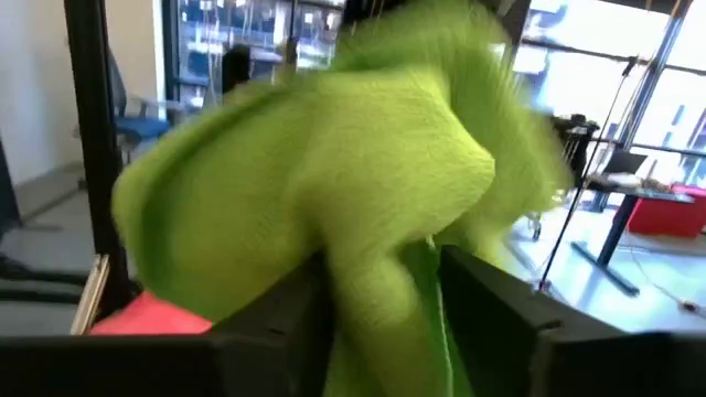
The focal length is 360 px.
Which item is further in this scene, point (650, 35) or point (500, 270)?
point (650, 35)

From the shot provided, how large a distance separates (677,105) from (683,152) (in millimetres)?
523

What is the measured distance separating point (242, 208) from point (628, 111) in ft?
14.859

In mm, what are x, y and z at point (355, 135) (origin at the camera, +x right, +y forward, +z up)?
(-1, 96, 17)

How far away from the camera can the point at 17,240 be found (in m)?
2.144

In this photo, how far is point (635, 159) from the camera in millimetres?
2709

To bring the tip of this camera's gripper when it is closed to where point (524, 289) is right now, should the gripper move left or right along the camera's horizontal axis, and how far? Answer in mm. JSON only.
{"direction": "right", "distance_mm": 24}

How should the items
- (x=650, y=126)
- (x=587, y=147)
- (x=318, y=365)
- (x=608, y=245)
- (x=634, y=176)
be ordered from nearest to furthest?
1. (x=318, y=365)
2. (x=587, y=147)
3. (x=634, y=176)
4. (x=608, y=245)
5. (x=650, y=126)

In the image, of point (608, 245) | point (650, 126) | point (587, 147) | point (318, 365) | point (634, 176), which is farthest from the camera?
point (650, 126)

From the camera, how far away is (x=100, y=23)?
1.544 feet

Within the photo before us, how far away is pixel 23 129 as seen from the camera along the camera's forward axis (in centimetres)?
254.7

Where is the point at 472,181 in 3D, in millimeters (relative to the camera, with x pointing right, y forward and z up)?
(30, 97, 5)

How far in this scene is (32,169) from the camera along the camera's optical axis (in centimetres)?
272.0

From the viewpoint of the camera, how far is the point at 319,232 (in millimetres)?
100

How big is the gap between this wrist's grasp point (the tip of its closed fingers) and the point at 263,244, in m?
0.041

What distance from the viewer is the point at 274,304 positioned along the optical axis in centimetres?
6.8

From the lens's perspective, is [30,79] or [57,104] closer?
[30,79]

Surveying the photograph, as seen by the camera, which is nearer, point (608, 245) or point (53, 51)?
point (53, 51)

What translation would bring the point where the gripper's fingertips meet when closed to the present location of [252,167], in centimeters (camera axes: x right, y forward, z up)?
(-4.4, 0.1, 2.8)

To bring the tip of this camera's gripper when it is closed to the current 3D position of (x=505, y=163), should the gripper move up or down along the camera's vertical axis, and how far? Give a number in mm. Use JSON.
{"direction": "up", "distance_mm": 30}

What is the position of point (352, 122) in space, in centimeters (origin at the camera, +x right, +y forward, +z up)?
(-0.2, 9.7, 2.1)

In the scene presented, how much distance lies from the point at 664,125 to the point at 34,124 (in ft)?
18.629

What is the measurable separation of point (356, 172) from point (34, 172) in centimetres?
368.1

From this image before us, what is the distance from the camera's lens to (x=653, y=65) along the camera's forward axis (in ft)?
11.279

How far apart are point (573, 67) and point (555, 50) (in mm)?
266

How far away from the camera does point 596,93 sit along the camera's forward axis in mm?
3541

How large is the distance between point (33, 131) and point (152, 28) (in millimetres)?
1241
